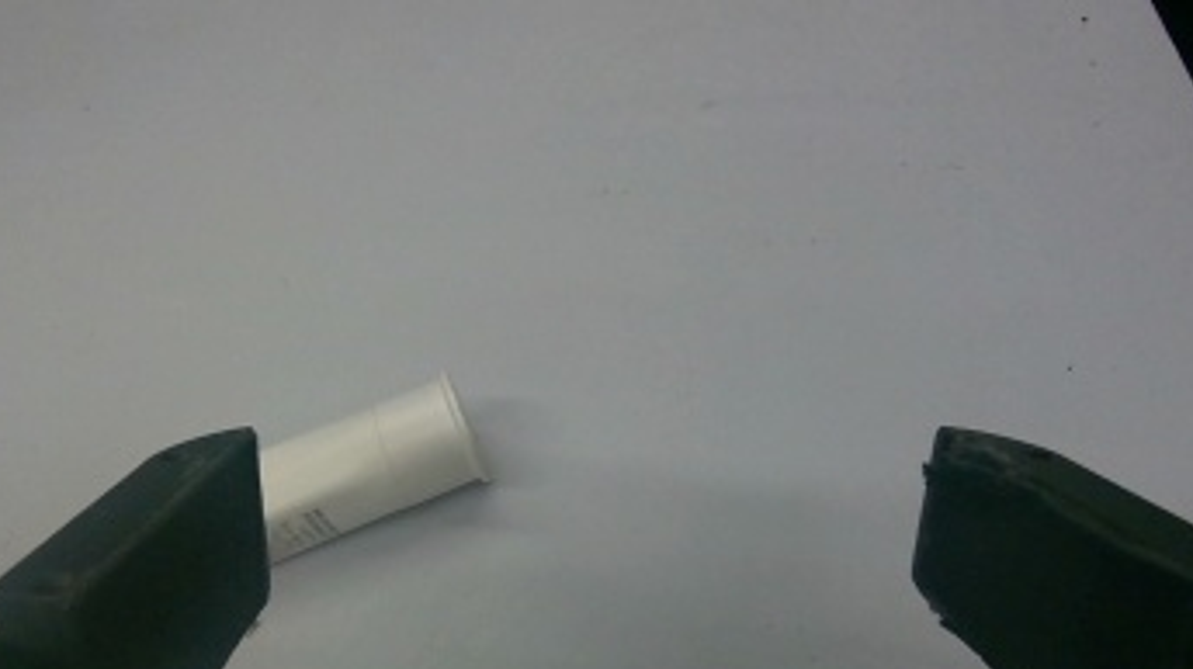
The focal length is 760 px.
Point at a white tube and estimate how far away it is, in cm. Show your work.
Location: (390, 459)
Edge pixels: (341, 420), (379, 517)
Span in the image = √((379 − 341)² + (517 − 420)²) = 104 px
True span ≈ 2.3 cm
Distance = focal length × true span ÷ span in the image = 760 × 2.3 ÷ 104 = 16.8 cm
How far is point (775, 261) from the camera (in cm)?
20.5
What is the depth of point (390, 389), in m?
0.200
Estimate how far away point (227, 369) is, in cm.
21.4
